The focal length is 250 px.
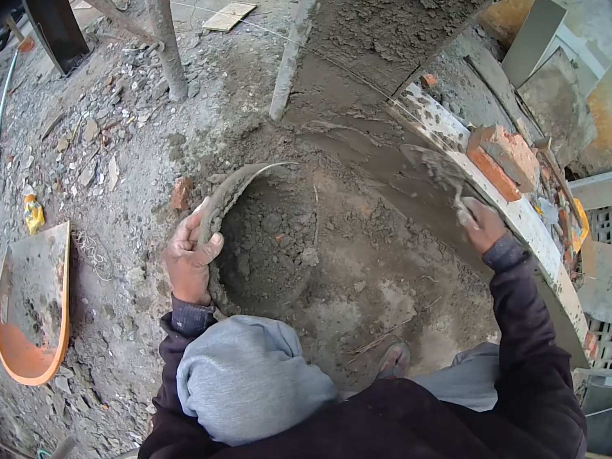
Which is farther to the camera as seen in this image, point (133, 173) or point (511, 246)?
point (133, 173)

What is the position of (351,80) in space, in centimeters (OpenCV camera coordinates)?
(7.1, -25.0, 36.1)

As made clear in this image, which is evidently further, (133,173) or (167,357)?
(133,173)

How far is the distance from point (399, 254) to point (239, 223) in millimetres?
428

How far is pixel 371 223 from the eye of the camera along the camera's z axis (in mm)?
636

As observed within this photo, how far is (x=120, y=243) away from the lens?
49.9cm

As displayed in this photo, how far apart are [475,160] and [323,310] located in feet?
1.526

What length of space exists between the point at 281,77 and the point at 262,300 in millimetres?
428

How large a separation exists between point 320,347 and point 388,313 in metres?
0.207

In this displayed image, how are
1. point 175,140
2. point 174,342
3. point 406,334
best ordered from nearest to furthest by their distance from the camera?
point 174,342 < point 175,140 < point 406,334

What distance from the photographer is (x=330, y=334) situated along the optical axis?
0.564 metres

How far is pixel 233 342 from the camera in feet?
0.730

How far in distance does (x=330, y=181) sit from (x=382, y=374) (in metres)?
0.524

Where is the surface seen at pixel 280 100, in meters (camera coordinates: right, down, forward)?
(-0.058, -0.284, 0.504)

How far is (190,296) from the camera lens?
26.9 centimetres

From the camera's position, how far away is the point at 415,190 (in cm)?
53.7

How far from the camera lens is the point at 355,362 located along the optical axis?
0.568m

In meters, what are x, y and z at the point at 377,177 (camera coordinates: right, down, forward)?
(0.176, -0.132, 0.603)

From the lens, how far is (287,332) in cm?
28.1

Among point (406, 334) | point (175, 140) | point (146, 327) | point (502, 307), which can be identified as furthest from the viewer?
point (406, 334)

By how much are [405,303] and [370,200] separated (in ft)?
0.991

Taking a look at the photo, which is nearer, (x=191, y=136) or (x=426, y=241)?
(x=191, y=136)

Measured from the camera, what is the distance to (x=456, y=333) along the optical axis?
673mm
